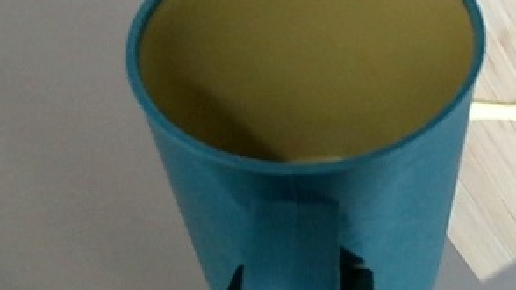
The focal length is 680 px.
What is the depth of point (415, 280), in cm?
16.8
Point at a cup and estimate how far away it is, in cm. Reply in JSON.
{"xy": [306, 58], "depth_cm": 19.7}
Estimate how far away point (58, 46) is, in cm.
54.0
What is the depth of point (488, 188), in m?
0.644
